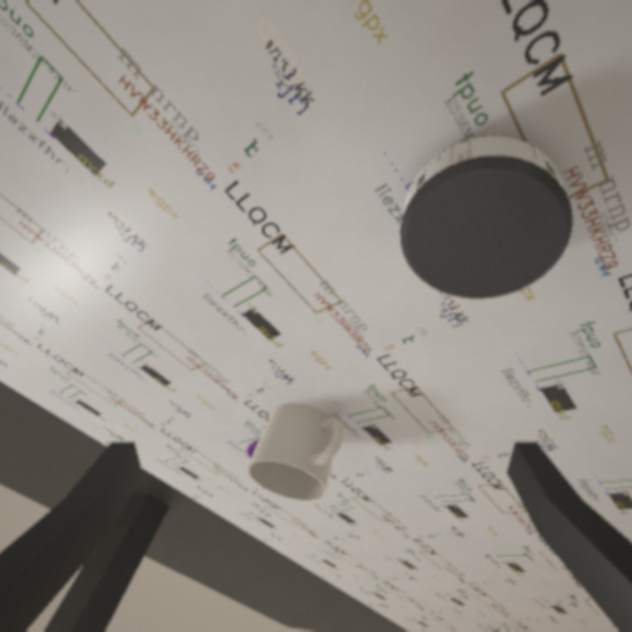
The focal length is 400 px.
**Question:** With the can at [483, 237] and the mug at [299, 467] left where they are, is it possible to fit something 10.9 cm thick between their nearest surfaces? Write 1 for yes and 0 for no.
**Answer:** 1

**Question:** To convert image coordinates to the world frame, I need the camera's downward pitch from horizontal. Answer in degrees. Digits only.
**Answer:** 44

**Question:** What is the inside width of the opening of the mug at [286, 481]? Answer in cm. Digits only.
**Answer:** 7.8

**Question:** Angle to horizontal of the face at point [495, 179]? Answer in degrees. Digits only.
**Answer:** 0

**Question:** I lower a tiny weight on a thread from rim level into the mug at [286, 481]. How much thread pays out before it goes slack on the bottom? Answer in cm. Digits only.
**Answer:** 6.3

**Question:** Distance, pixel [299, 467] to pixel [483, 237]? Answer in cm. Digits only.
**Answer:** 26.5

